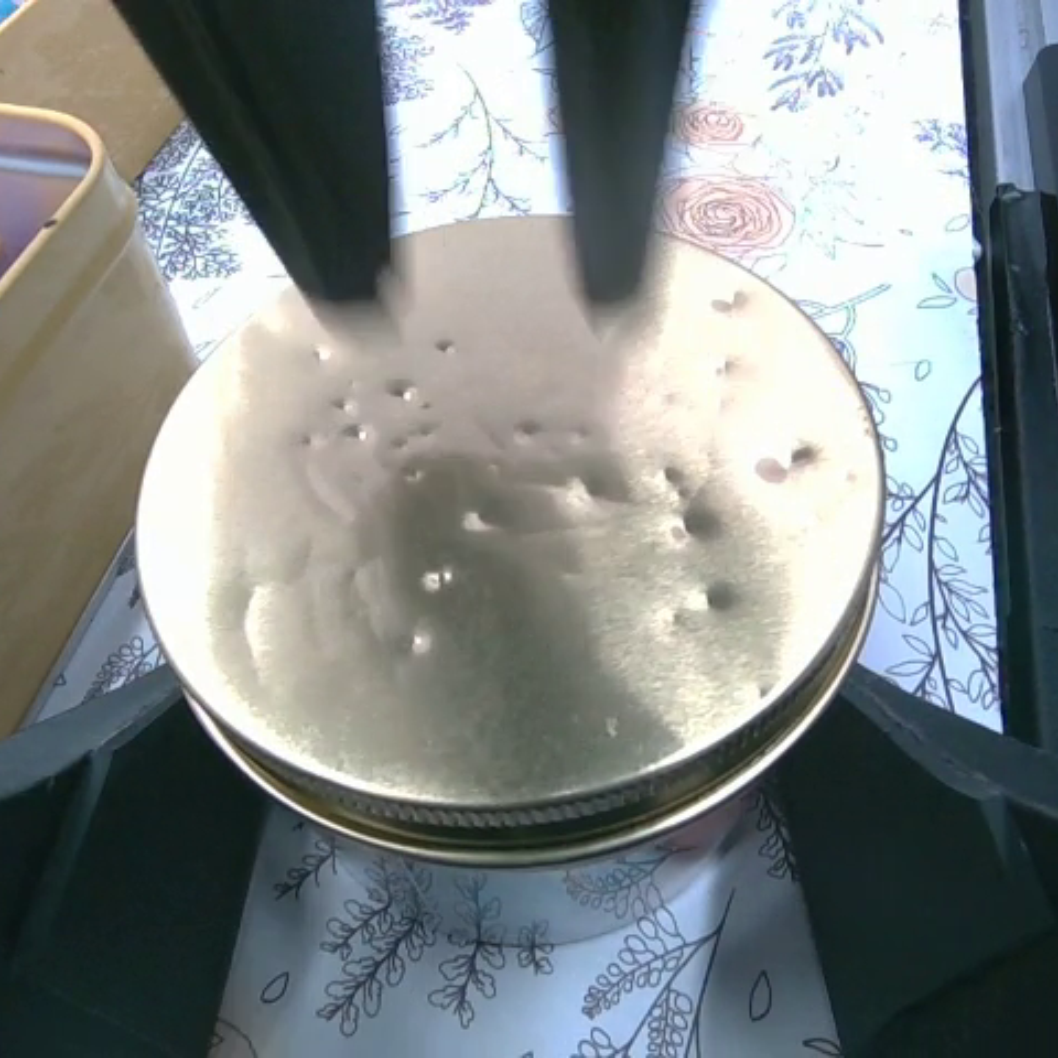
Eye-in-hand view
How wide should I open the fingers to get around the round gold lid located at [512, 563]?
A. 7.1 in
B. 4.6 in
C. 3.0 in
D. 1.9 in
C
